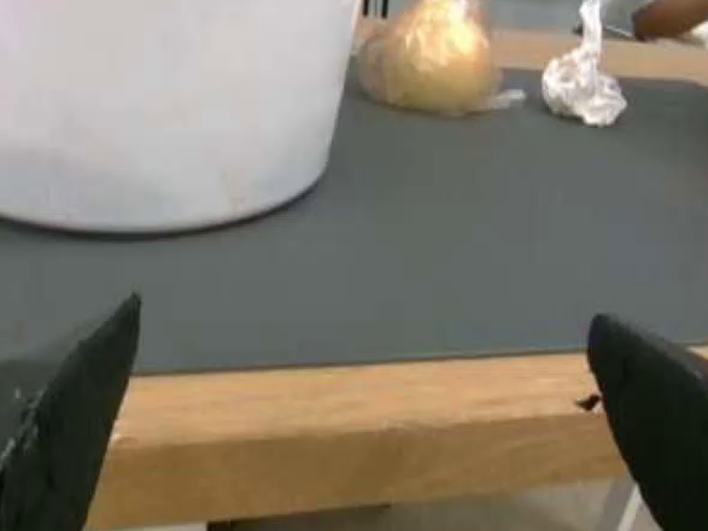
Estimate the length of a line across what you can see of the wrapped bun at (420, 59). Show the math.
Real span ~ 9.4 cm
Endpoints: (357, 80), (491, 36)
Span in the image = sqrt((491 - 357)**2 + (80 - 36)**2) = 141 px
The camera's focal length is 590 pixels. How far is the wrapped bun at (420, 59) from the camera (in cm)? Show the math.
Depth = focal length * real span / span in the image = 590 * 9.4 / 141 = 39.3 cm
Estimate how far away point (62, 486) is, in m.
0.094
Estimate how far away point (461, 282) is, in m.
0.221
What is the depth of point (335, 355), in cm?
17.9
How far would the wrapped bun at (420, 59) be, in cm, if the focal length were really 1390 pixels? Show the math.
Depth = focal length * real span / span in the image = 1390 * 9.4 / 141 = 92.7 cm
